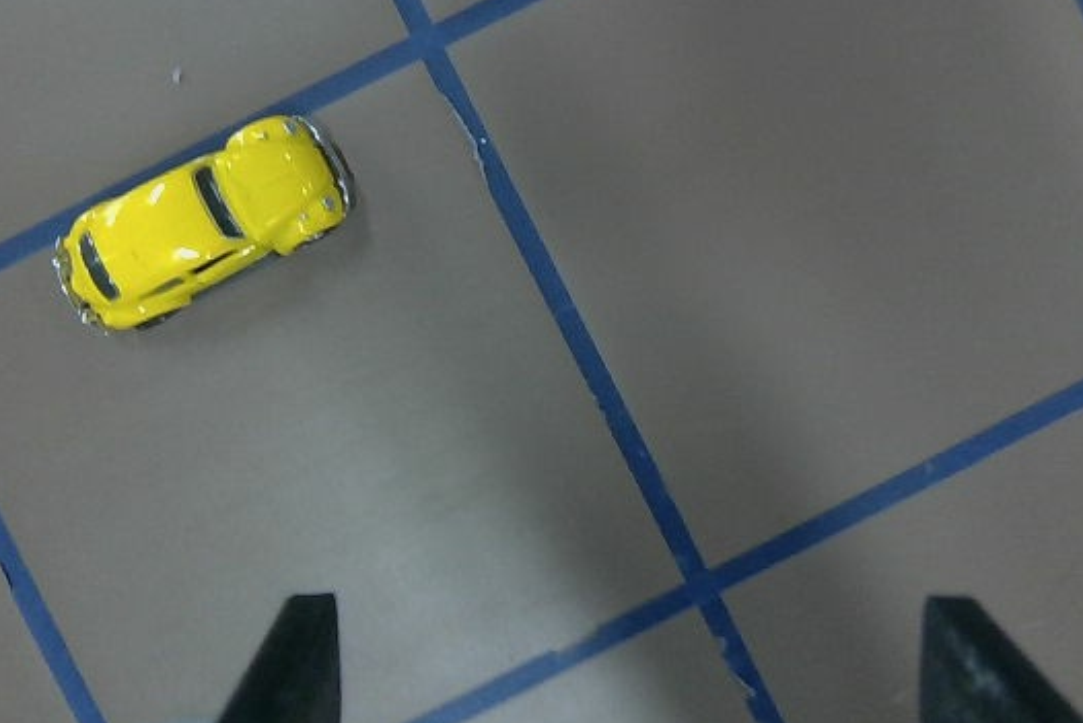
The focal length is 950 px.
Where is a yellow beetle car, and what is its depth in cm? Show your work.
Pixel: (134, 260)
Edges: (67, 294), (339, 152)
Size in the image = √((339 - 67)² + (294 - 152)²) = 307 px
Real size ≈ 11.7 cm
Depth = focal length × real size / size in the image = 950 × 11.7 / 307 = 36.2 cm
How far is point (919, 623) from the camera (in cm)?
38.3
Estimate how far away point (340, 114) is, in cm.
38.1
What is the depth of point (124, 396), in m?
0.382
